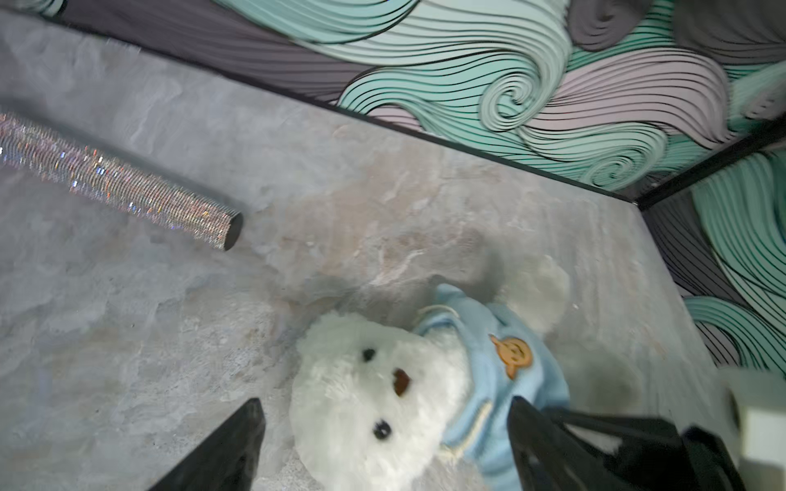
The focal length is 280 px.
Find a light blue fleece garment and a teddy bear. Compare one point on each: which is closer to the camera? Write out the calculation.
Light blue fleece garment: at (481, 321), depth ~ 25.0 cm
Teddy bear: at (402, 397), depth ~ 18.6 cm
Comparison: 18.6 < 25.0
Closer: teddy bear
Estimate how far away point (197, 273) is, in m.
0.260
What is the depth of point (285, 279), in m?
0.287
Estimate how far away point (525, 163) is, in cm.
58.0
